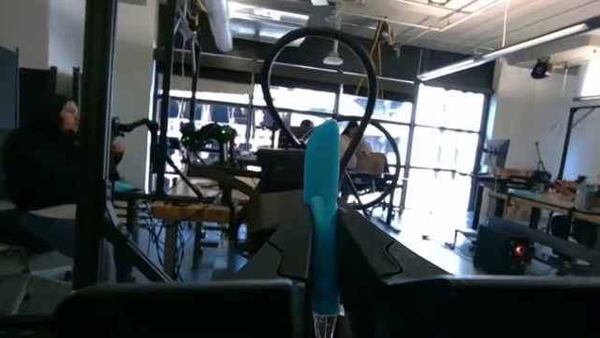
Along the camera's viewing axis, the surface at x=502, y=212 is 3.60 m out.
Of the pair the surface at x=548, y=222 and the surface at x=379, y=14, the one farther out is the surface at x=379, y=14.
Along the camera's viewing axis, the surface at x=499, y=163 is 3.85 m out.
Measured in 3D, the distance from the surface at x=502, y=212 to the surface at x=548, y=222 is 0.47 m.
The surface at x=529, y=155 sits 4.40 m from the camera.
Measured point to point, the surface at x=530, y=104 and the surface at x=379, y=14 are 2.63 m apart.
